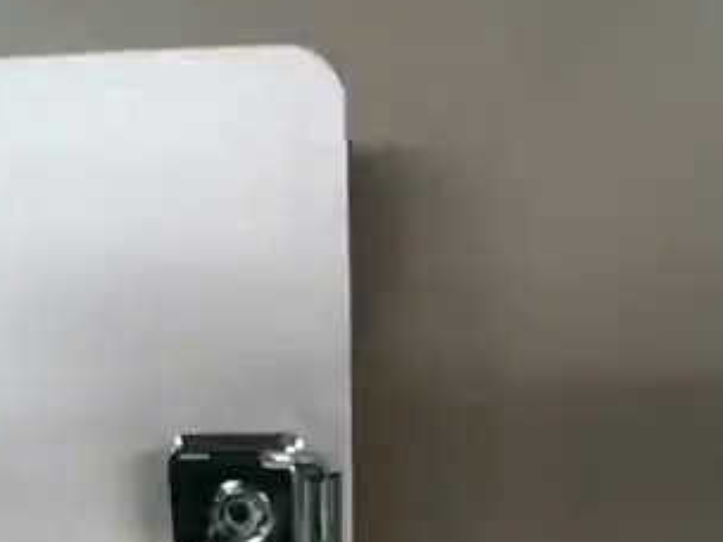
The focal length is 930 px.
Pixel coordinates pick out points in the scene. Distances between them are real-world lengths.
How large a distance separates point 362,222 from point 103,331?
0.076 meters

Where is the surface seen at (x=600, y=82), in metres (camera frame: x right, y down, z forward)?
(0.053, -0.041, 0.214)

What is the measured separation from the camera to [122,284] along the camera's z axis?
0.150 m

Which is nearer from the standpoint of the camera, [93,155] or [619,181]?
[93,155]

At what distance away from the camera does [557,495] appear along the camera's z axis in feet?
0.708

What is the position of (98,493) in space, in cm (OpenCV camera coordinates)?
(-4.5, 3.8, 15.1)

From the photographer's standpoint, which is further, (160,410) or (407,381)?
(407,381)

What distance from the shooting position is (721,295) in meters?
0.218

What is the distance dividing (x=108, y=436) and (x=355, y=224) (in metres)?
0.081

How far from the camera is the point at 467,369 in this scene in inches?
8.38

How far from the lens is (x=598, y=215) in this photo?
8.45 inches

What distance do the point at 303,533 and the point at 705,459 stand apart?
0.395 feet

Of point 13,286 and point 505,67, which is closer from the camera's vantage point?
point 13,286

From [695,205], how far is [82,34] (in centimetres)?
14.2

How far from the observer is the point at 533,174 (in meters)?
0.213

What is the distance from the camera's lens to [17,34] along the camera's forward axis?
7.92 inches

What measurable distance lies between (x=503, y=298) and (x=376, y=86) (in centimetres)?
5.5

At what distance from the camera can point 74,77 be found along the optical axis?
148 millimetres

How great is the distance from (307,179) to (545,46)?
0.281 feet

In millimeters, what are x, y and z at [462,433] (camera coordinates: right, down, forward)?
(23, 38, 213)

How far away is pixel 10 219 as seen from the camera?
14.9 cm
